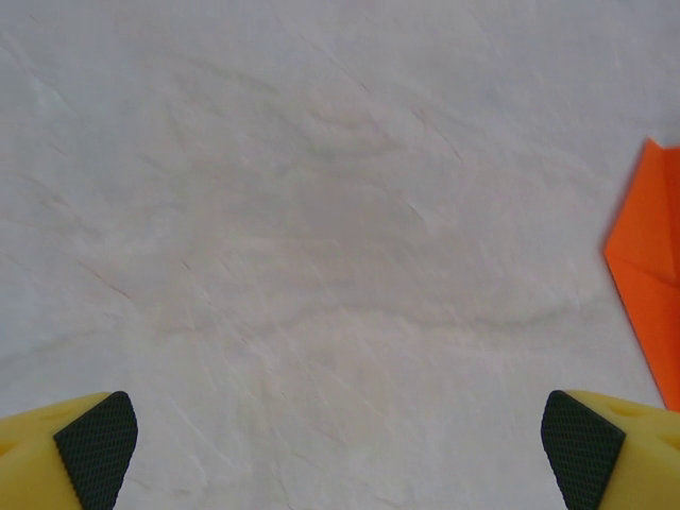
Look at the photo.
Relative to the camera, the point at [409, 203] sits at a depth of 28.1 centimetres.
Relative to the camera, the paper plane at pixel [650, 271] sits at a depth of 27.7 centimetres.
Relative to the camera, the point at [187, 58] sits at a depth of 29.8 centimetres.
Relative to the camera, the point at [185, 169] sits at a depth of 27.7 centimetres.
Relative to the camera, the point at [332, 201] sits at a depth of 27.8 centimetres.
